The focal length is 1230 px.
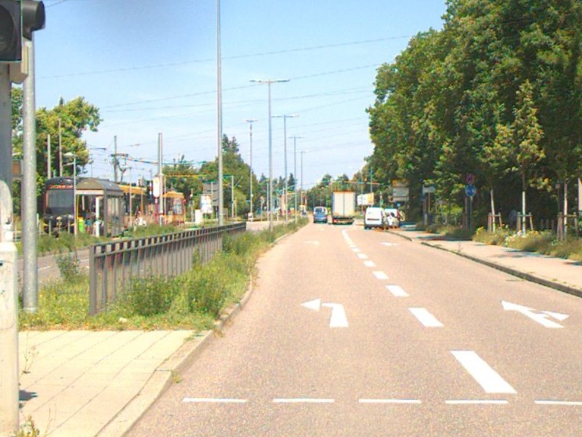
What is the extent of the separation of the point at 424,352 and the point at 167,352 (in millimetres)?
2842

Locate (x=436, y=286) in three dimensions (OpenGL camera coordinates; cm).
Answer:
(297, -133, -2484)

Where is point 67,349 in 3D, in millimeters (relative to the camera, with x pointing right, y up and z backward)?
(-2266, -1257, -12565)

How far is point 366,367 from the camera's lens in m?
11.8

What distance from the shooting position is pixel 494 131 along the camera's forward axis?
5866 centimetres

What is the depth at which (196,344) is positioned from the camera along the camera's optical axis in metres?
12.9

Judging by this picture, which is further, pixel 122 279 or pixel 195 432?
pixel 122 279

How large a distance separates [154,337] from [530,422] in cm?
600

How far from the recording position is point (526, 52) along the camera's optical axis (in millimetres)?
59799

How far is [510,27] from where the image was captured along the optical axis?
62.6 m

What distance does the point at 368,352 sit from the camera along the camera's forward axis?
13.1 meters

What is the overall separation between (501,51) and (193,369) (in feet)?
164

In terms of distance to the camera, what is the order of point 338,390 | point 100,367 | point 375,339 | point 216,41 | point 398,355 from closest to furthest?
point 338,390, point 100,367, point 398,355, point 375,339, point 216,41

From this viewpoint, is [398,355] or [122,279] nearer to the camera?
[398,355]

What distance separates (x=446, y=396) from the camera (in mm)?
9996

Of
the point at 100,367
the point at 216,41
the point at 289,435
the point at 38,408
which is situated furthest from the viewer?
the point at 216,41

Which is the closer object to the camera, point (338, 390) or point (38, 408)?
point (38, 408)

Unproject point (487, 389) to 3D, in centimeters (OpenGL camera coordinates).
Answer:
(168, -139, -1041)

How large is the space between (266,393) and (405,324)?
248 inches

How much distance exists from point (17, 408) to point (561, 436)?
3.60 m

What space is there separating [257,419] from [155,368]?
227 cm

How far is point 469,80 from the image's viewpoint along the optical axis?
63.6 metres

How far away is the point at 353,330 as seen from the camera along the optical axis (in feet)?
51.0
